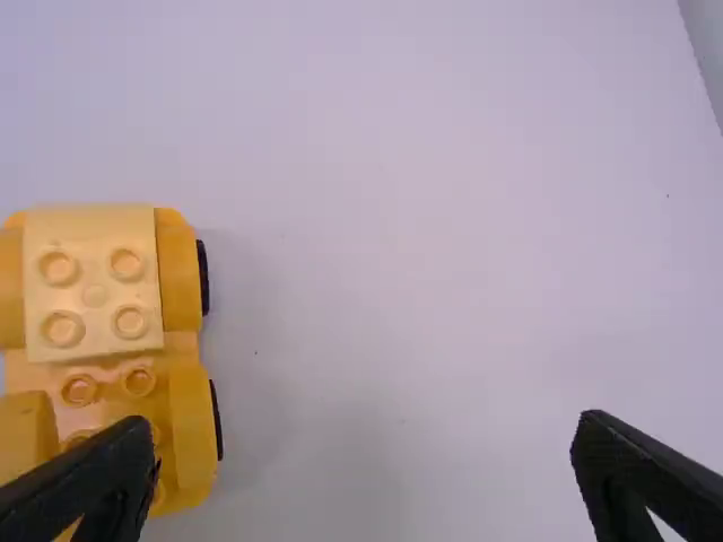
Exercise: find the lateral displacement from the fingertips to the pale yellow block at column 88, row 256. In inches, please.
left: 3.0 inches

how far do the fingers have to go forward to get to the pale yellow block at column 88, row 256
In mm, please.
39 millimetres

